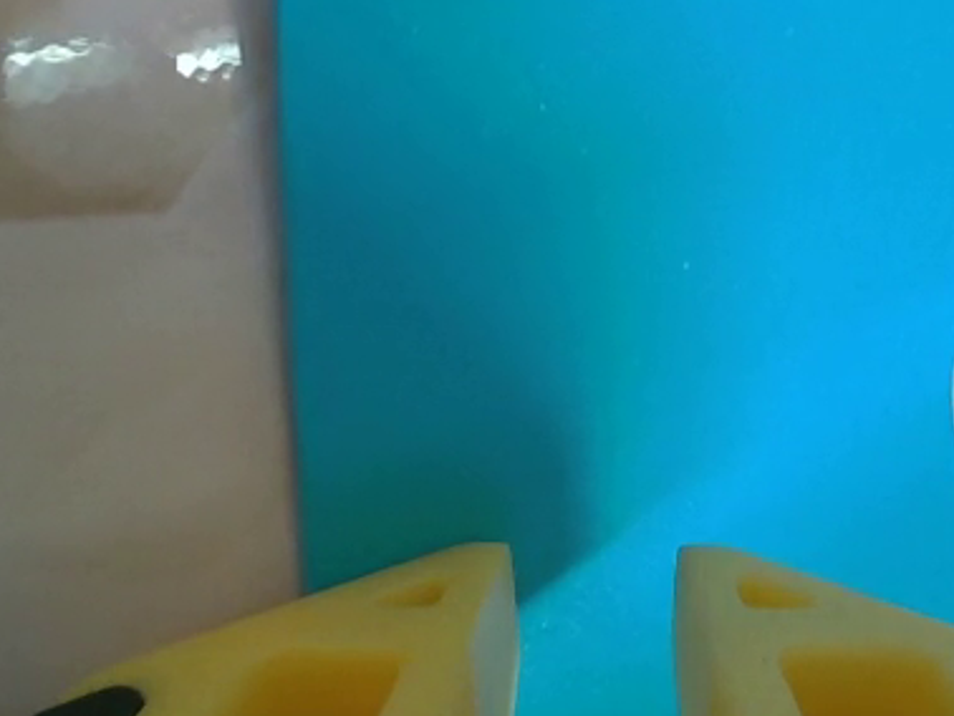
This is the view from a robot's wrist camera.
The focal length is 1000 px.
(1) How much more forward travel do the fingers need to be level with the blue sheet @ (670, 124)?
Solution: Estimated 2.4 cm.
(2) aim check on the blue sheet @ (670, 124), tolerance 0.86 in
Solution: No.
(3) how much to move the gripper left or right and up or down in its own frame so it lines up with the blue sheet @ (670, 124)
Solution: Move 0.7 cm right and 3.8 cm up.
